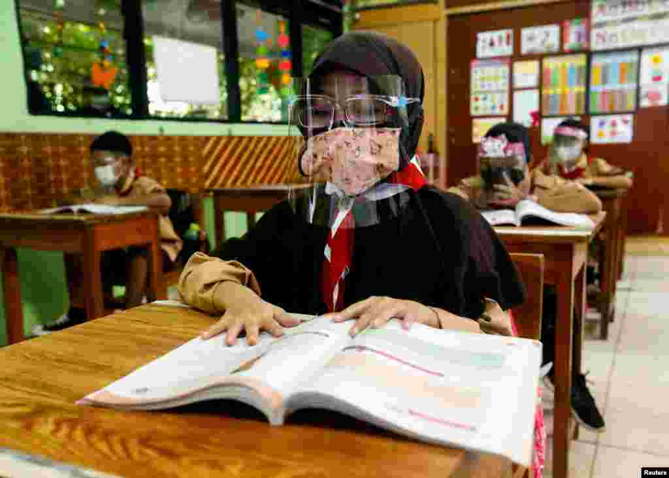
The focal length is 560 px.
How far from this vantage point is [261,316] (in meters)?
0.78

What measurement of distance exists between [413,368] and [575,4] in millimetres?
5723

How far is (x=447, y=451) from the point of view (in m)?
0.46

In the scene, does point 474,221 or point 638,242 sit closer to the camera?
point 474,221

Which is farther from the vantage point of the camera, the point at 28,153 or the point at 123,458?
the point at 28,153

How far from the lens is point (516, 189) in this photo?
2.17 m

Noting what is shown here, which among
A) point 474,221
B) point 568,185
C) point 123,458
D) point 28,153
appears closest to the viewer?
point 123,458

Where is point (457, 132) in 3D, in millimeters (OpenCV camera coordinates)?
(1303, -1123, 5953)

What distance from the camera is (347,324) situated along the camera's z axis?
2.35 feet

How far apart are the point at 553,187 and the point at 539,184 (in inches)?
4.7

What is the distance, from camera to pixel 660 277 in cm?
394

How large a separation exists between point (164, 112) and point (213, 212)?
767mm

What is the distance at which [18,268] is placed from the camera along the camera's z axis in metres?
2.76

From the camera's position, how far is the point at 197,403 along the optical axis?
1.87 feet

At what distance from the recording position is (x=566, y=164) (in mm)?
3479

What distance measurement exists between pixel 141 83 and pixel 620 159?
4.25 meters

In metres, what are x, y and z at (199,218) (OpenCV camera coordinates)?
(-0.76, -0.12, 3.17)

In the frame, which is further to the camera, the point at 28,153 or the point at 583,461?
the point at 28,153

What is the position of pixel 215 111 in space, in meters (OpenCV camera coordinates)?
(-0.91, -0.97, 4.29)

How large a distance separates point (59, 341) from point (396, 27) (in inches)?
236

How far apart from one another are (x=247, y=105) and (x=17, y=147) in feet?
7.08

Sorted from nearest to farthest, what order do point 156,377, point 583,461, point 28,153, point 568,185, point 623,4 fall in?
1. point 156,377
2. point 583,461
3. point 568,185
4. point 28,153
5. point 623,4

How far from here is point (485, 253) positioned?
96 cm
